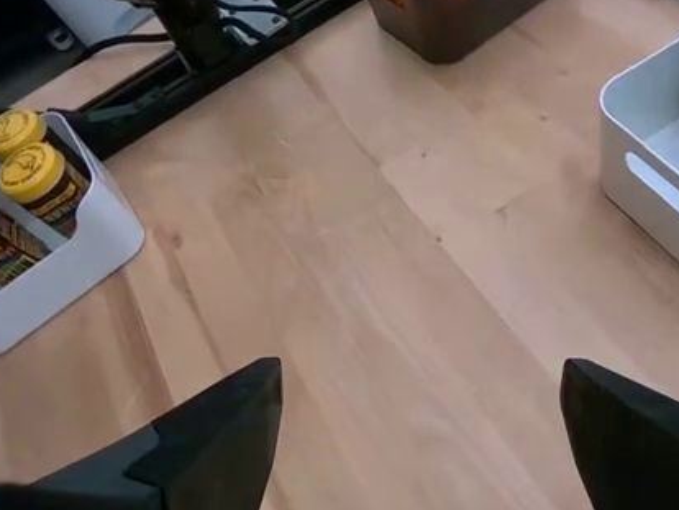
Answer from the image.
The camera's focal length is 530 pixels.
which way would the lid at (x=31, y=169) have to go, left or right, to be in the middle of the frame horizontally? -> right
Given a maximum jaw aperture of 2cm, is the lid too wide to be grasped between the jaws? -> yes
